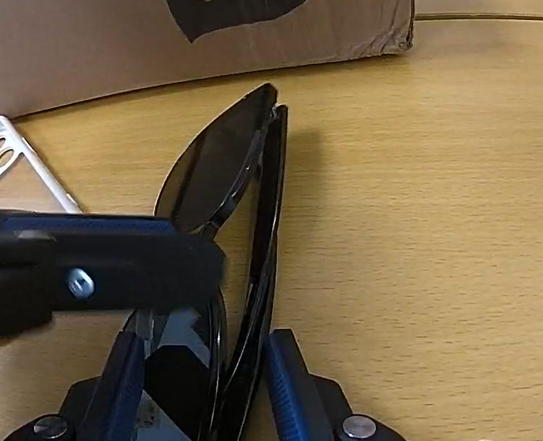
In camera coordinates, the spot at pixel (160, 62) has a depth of 19.7 cm.
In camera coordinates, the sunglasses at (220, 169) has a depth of 13.5 cm.
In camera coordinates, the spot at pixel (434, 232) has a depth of 14.0 cm.
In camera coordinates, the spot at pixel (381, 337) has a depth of 12.6 cm.
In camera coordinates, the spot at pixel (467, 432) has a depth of 10.4 cm.
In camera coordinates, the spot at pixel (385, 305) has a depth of 13.1 cm.
